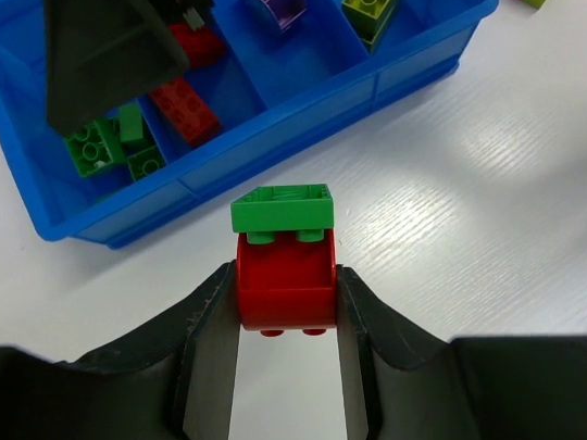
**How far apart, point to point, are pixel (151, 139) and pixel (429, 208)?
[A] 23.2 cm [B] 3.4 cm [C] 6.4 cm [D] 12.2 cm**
[A] 23.2 cm

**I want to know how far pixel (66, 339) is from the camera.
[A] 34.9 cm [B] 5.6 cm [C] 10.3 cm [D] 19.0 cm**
[A] 34.9 cm

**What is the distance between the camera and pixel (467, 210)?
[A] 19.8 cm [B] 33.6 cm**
[B] 33.6 cm

